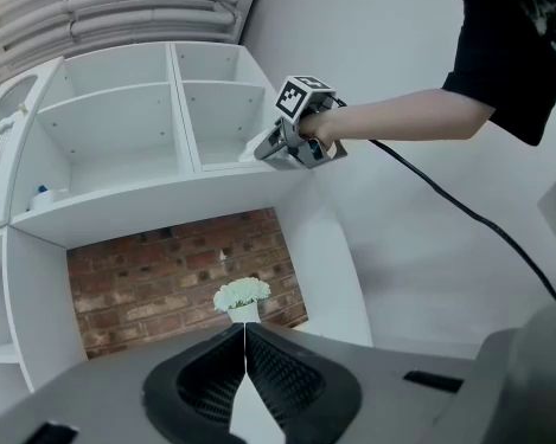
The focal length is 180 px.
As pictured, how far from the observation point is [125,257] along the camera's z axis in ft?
1.395

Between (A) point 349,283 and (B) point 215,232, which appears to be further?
(B) point 215,232

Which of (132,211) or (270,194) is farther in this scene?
(270,194)

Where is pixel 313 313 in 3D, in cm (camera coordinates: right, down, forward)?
(12.5, 29.6, 54.9)

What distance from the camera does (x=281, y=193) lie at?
21.50 inches

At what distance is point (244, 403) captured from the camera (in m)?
0.339

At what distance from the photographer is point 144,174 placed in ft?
1.552

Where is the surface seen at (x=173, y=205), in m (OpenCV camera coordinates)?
(-0.236, -0.042, 0.364)

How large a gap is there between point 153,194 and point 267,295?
334mm

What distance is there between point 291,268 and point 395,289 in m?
0.427

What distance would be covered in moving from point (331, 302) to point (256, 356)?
1.467ft

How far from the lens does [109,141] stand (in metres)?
0.393

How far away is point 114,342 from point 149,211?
0.436m

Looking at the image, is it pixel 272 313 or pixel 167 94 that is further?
pixel 272 313

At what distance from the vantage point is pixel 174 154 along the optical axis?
0.543m

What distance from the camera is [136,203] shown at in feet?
0.946

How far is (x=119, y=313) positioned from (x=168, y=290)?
0.177 meters

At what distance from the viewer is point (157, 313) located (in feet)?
1.384

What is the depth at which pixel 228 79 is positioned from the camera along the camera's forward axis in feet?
2.193

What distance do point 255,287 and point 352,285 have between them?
0.758 feet

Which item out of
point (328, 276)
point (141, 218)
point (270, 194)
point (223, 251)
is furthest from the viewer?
point (223, 251)

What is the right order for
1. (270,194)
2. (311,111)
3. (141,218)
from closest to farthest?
1. (311,111)
2. (141,218)
3. (270,194)

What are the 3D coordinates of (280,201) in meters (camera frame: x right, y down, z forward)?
(0.009, -0.068, 0.604)
